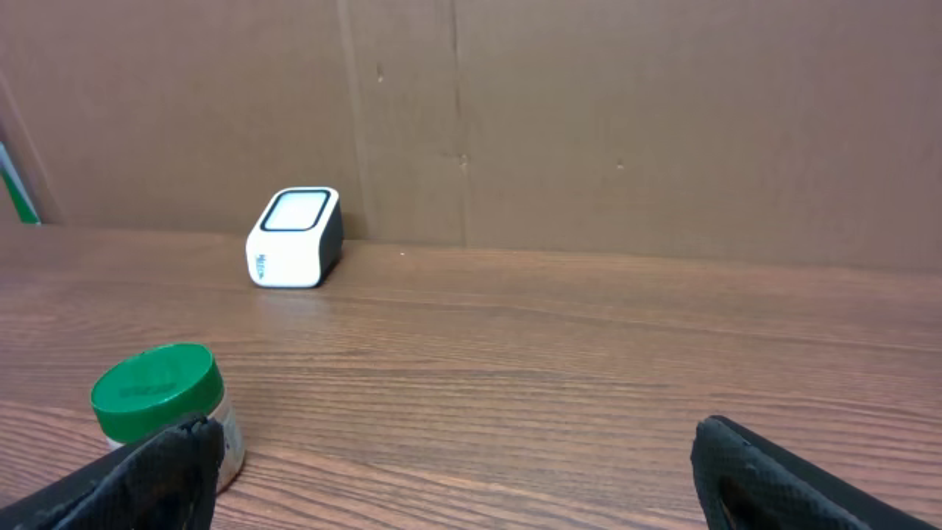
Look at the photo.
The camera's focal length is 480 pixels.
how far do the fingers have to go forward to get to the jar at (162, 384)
15.0 cm.
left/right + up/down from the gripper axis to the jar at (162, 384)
Left 17.9 cm, down 10.9 cm.
